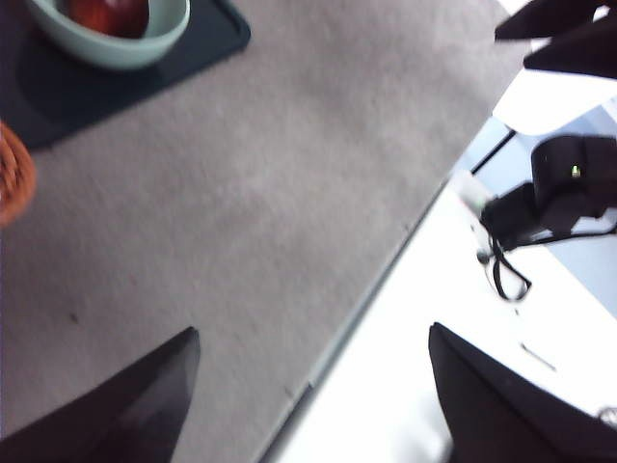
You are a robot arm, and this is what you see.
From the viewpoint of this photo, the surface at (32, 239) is 29 centimetres away.
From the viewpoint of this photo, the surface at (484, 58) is 73 centimetres away.
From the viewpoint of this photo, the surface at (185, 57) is 41 centimetres away.
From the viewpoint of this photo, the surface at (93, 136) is 34 centimetres away.
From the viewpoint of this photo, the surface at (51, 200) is 31 centimetres away.
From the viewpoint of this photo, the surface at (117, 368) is 29 centimetres away.
